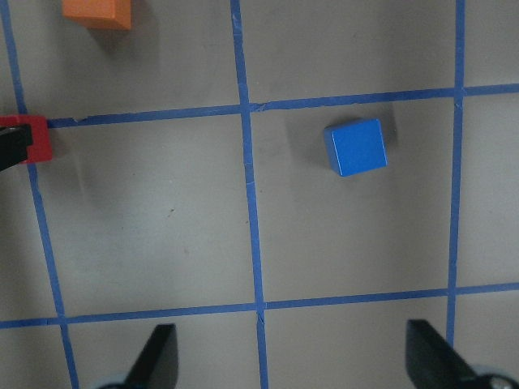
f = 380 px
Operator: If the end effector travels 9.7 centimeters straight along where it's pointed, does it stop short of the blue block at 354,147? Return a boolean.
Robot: True
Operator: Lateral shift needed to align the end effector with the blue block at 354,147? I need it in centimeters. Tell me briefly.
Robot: 8.1 centimeters to the right, approximately.
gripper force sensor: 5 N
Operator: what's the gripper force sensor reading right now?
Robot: the gripper force sensor reads 5 N.
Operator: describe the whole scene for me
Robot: it's a view looking down at a plain grayish surface divided into a grid by blue lines. a blue block sits inside a square on the right, an orange one is cut off at the top left, and a red one is on the left, partly covered by something black. blurry dark shapes that look like gripper parts poke in at the bottom.
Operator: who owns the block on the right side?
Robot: can't tell from the photo
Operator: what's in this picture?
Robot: a few colored blocks sit on a grayish surface marked with a grid of blue lines, with dark gripper parts showing at the edges.
